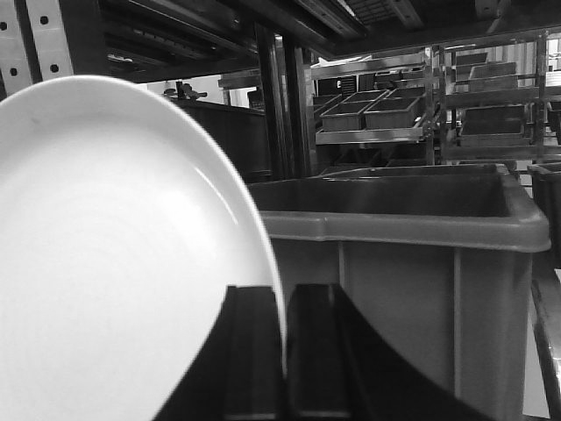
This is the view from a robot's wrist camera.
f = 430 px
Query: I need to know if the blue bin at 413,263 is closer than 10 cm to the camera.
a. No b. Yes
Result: a.
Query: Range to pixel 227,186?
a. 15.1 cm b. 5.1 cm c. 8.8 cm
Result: a.
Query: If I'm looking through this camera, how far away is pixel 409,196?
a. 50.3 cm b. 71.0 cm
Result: b.
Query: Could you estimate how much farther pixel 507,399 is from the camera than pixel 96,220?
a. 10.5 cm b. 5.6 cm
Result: a.
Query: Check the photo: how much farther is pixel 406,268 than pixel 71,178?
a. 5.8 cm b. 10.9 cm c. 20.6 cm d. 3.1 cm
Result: b.
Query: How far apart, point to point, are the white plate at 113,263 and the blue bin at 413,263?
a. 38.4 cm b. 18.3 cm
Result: b.
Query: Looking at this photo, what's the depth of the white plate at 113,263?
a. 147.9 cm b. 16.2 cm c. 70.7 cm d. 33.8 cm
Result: b.
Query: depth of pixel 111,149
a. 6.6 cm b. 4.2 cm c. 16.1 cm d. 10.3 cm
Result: c.
